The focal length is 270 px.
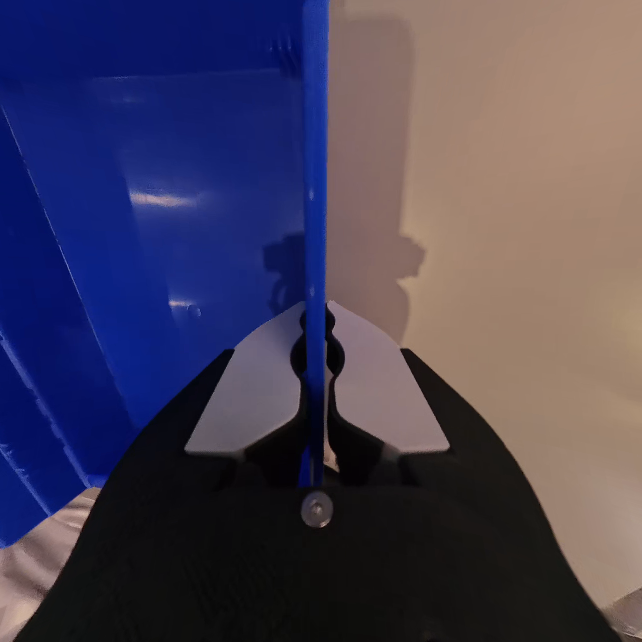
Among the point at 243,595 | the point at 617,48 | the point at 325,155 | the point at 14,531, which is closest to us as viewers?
the point at 243,595

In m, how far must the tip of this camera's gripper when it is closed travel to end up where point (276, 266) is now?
0.05

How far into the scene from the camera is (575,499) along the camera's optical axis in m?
0.23

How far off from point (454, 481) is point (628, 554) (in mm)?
365

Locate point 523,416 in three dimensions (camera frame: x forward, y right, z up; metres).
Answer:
(0.199, 0.150, -0.071)

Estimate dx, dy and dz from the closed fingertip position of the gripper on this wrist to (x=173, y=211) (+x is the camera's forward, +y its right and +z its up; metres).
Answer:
(0.021, -0.090, 0.062)

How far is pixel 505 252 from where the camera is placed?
15.3 centimetres

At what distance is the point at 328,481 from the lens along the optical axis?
0.799 ft

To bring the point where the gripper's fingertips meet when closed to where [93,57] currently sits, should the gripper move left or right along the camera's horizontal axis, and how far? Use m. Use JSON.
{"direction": "left", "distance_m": 0.108}

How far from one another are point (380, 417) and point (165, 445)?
0.05 meters

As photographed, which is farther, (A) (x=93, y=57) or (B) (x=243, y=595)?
(A) (x=93, y=57)

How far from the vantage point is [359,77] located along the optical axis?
0.13m

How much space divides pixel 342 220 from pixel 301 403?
11.6 centimetres

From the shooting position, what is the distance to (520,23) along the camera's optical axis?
11.4 centimetres

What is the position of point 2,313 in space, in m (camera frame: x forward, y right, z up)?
(0.165, -0.196, 0.005)

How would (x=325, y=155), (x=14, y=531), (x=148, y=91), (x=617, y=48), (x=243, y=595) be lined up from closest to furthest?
(x=243, y=595) → (x=325, y=155) → (x=617, y=48) → (x=148, y=91) → (x=14, y=531)

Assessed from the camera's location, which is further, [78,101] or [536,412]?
[536,412]

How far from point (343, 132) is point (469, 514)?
0.16 meters

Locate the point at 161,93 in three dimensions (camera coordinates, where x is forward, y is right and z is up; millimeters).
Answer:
(141, -83, 119)

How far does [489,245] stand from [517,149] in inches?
1.80

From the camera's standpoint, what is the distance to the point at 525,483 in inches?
2.27

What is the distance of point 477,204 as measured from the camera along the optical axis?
144mm

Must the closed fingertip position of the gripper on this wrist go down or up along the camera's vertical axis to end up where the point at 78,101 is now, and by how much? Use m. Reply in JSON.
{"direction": "up", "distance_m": 0.114}

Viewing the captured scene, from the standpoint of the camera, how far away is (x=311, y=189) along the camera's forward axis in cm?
6.9

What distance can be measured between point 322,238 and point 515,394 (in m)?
0.20

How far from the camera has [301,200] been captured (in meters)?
0.15

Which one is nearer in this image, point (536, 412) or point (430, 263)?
point (430, 263)
